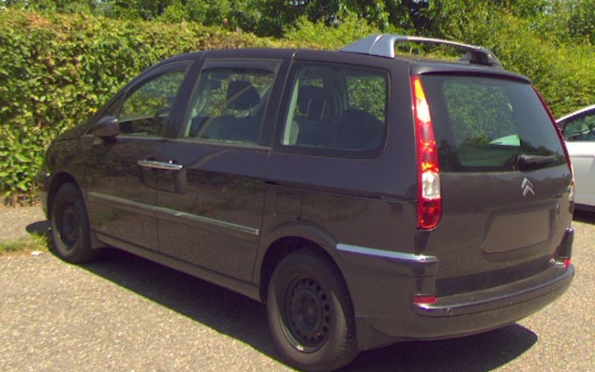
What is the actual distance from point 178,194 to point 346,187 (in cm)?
145

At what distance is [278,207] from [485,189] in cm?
116

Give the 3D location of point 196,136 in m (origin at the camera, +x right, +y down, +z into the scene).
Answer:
(-0.66, -0.32, 4.78)

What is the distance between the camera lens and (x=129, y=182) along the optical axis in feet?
17.0

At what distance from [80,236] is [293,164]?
8.34ft

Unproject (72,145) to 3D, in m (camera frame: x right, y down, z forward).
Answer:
(-1.83, -0.32, 5.95)

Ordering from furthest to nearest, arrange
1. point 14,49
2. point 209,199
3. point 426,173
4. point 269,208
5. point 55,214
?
point 14,49 → point 55,214 → point 209,199 → point 269,208 → point 426,173

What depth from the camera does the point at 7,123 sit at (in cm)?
773

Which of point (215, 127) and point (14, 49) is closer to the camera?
point (215, 127)

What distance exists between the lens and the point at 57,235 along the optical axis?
6175 millimetres

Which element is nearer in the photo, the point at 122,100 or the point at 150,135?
the point at 150,135

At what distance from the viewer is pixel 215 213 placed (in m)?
4.51

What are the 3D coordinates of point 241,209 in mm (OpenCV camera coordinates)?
(-329, 129, 4304)

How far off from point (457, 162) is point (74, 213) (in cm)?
412

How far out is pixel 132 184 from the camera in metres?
5.19

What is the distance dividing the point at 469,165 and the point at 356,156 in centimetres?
57

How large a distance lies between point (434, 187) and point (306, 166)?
72cm

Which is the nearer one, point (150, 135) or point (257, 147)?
point (257, 147)

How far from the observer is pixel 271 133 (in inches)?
164

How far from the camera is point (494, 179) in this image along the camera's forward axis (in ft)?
12.3

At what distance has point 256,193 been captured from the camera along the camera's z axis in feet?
13.9

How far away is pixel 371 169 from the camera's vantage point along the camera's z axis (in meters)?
3.64

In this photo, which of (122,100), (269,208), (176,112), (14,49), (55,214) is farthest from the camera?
(14,49)
